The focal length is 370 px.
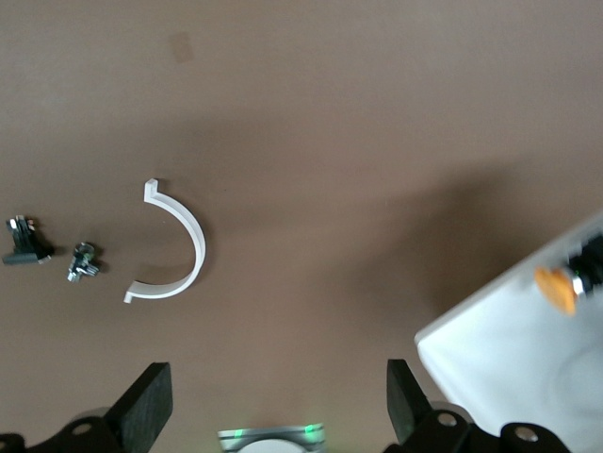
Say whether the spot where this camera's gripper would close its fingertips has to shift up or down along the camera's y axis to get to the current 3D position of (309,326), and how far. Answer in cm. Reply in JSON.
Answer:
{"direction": "down", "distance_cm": 8.9}

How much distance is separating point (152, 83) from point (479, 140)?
16.08 inches

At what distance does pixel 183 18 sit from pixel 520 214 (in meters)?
0.495

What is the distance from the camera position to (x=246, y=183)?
1.585ft

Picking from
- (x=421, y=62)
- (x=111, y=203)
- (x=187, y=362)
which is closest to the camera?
(x=421, y=62)

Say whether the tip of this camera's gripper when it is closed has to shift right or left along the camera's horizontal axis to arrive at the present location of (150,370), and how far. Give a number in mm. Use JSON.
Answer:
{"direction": "left", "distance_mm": 49}

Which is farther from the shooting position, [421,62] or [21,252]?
[21,252]

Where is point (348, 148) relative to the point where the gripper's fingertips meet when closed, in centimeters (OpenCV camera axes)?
(6.6, -16.6, 30.1)

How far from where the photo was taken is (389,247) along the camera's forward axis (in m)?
0.523

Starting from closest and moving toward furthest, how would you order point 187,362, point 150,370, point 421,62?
1. point 150,370
2. point 421,62
3. point 187,362

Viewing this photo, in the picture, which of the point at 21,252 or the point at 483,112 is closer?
the point at 483,112

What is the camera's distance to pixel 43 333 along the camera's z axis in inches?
22.96

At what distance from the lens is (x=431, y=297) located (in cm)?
55.8

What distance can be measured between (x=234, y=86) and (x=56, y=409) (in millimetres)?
652

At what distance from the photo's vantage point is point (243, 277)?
543 millimetres

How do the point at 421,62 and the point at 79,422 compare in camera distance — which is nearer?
the point at 79,422

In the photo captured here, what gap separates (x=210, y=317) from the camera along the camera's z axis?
0.572 m

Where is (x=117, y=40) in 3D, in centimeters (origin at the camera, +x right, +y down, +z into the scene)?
(-21.4, -21.7, 41.3)

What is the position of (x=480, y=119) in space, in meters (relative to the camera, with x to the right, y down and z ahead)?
(0.218, -0.138, 0.450)

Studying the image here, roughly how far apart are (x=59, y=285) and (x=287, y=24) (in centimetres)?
49.1

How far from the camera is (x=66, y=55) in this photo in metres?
0.419

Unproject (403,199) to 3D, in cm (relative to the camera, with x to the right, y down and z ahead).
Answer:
(13.4, -4.2, 49.3)

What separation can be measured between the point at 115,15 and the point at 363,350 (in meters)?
0.569

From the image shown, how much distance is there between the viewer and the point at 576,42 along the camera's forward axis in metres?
0.416

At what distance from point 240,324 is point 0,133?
0.408 meters

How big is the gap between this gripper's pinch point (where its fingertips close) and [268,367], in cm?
48.4

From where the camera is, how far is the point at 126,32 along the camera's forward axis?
41.0 cm
